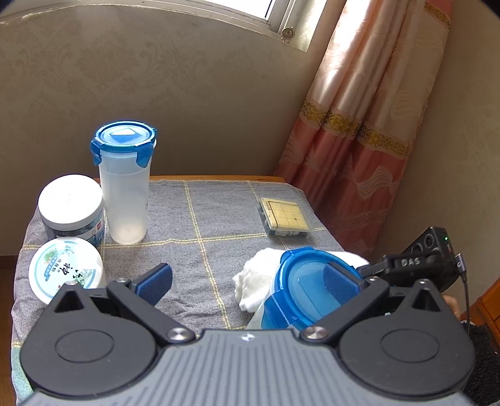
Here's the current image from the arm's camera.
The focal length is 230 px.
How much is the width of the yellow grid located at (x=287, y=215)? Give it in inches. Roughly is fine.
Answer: 4 inches
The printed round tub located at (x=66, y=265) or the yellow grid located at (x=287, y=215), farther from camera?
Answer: the yellow grid
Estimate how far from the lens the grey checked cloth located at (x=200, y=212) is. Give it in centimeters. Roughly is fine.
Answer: 41 centimeters
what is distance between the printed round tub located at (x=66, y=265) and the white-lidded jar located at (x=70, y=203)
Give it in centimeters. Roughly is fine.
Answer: 9 centimeters
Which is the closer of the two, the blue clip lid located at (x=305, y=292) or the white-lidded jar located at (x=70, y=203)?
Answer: the blue clip lid
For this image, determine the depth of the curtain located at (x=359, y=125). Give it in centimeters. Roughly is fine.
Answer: 70 centimeters
